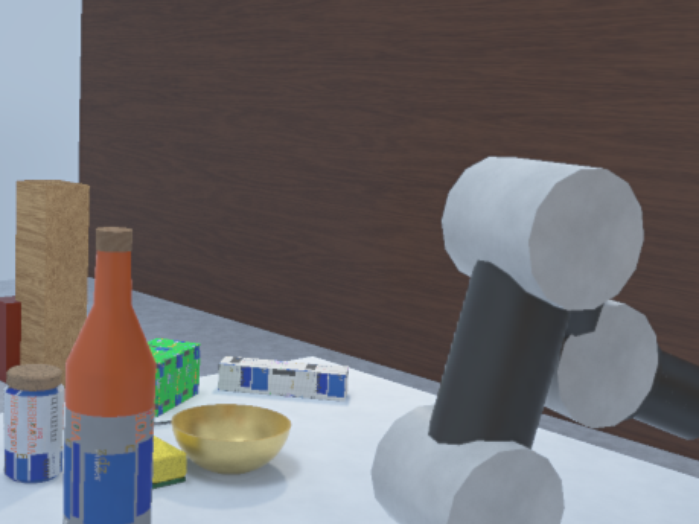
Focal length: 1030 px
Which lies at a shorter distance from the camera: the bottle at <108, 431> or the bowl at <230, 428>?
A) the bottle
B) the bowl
A
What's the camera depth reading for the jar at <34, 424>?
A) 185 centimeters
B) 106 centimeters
B
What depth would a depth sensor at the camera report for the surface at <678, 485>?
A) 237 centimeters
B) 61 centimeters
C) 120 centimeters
C
